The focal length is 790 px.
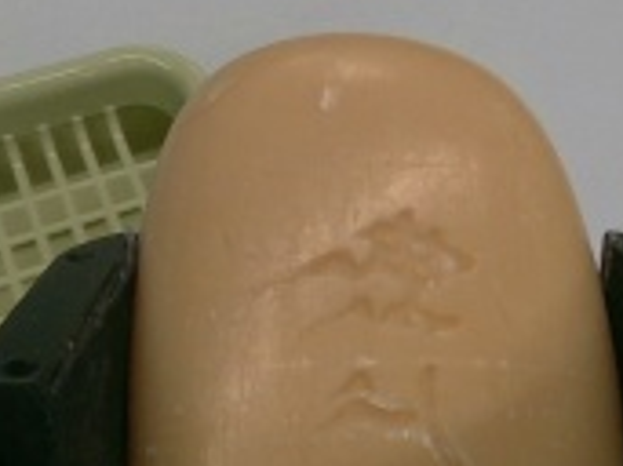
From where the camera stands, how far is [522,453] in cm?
7.6

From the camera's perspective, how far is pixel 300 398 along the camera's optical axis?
0.075 metres

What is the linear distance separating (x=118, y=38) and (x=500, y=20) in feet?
0.407

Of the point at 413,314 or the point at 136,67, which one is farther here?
the point at 136,67

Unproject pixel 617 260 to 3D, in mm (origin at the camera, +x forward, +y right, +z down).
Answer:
(92, 35, 3)

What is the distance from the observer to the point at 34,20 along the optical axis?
0.799ft

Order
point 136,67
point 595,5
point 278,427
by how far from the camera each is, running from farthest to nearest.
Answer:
1. point 595,5
2. point 136,67
3. point 278,427

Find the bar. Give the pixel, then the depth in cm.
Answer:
(373, 369), 7.6 cm

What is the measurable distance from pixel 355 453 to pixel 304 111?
37mm

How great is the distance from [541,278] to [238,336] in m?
0.032

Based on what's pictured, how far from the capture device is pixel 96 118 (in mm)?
202

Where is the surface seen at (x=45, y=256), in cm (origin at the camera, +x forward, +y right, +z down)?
(18.5, -6.3, 0.6)

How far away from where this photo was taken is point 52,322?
0.247 ft

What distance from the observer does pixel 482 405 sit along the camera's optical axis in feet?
0.249

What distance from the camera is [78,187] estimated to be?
0.196 metres

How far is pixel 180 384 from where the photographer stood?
0.256 ft

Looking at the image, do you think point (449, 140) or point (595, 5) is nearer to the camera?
point (449, 140)

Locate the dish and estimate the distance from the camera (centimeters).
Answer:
(9,172), 19.5 centimeters
